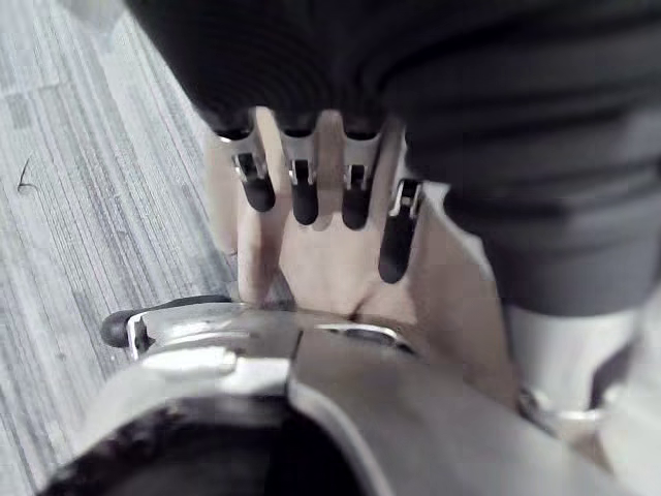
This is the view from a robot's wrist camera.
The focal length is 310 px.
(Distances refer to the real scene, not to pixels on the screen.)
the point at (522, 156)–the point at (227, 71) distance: 6 centimetres.
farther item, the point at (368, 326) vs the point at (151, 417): The point at (368, 326).
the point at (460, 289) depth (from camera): 14 centimetres.
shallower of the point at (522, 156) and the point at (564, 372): The point at (522, 156).
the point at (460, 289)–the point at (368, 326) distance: 5 centimetres.
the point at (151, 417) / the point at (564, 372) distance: 9 centimetres.
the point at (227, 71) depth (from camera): 6 centimetres.
